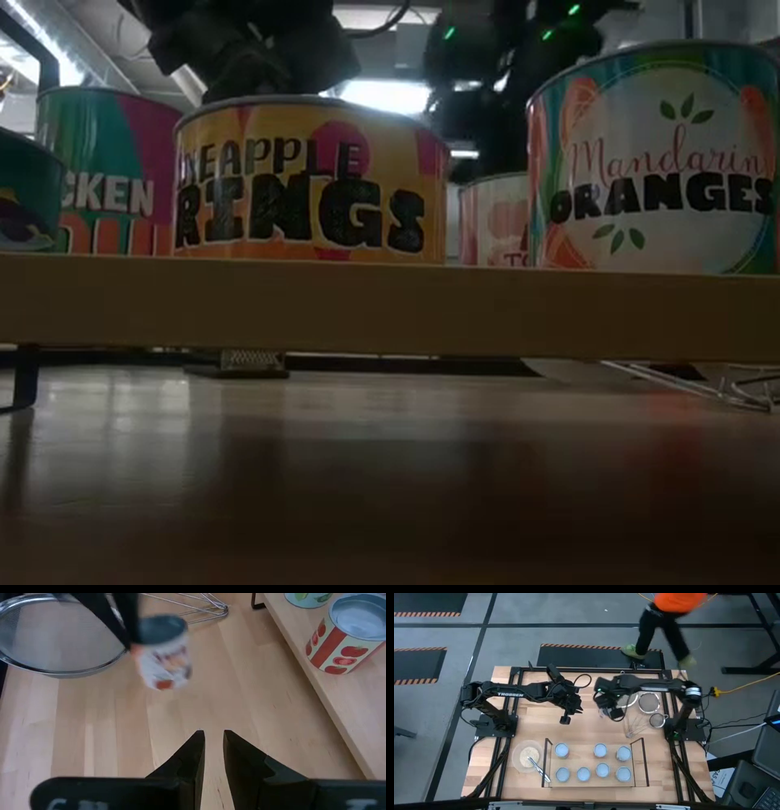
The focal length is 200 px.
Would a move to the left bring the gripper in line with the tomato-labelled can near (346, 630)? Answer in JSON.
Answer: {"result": false}
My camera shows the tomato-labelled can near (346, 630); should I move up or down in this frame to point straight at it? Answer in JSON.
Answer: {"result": "up"}
